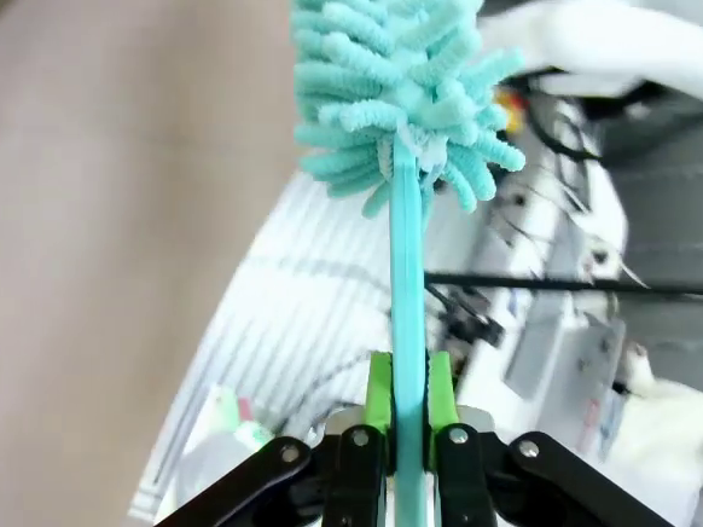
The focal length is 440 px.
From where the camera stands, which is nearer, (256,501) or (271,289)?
(256,501)

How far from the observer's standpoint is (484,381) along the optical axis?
32.12 inches

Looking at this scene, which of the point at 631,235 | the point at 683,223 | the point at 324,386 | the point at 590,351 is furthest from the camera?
the point at 631,235

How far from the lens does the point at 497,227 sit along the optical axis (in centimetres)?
94.4

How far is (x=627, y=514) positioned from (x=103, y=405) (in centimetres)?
44.9

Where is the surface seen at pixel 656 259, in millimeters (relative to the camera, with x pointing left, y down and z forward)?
(-1933, -29, 2308)

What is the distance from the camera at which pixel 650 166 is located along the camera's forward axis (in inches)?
103.21

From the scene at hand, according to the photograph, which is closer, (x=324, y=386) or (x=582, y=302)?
(x=324, y=386)

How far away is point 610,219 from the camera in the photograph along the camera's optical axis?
3.957ft

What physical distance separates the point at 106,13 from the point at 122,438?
1.462ft

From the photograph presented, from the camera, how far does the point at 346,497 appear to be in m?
0.084

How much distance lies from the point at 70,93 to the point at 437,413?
1.418 ft

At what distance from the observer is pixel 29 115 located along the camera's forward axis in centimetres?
32.2

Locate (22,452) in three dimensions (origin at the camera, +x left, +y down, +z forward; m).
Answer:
(0.331, 0.189, 0.321)

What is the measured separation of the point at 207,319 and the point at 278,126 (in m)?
0.235

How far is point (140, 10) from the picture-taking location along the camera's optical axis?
1.237ft

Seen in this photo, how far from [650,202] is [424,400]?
3.174 meters

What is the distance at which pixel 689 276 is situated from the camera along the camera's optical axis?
207.7 cm

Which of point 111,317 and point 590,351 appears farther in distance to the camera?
point 590,351

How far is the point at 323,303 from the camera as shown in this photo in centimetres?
71.2

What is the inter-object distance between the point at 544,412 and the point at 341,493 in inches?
39.41

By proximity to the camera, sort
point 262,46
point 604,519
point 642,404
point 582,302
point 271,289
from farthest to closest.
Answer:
point 642,404 > point 582,302 > point 271,289 > point 262,46 > point 604,519

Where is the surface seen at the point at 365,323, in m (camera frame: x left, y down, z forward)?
(-0.024, 0.105, 0.766)
